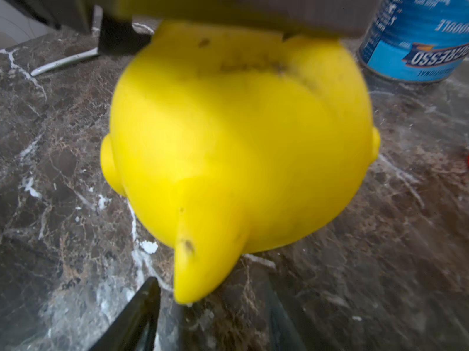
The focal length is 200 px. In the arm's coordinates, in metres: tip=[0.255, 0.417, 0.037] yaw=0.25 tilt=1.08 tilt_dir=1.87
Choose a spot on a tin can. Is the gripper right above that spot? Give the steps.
Tin can: at (422, 34)
Where the gripper would land: (215, 293)
Error right in the picture ≈ 0.174 m
Error up in the picture ≈ 0.168 m
Picture right, in the arm's axes = (cos(yaw), sin(yaw)) = (cos(0.25), sin(0.25)) = (0.969, 0.247)
Picture up, in the arm's axes = (-sin(yaw), cos(yaw)) = (-0.247, 0.969)
Move = error right × picture right + error up × picture up = 0.174 × (0.969, 0.247) + 0.168 × (-0.247, 0.969) = (0.127, 0.206) m
New position = tip + move = (0.255, 0.417) + (0.127, 0.206) = (0.382, 0.623) m
Length of the move = √(0.127² + 0.206²) = 0.242 m
Lined up (within 0.02 m)? 0.242 ≥ 0.02, so no
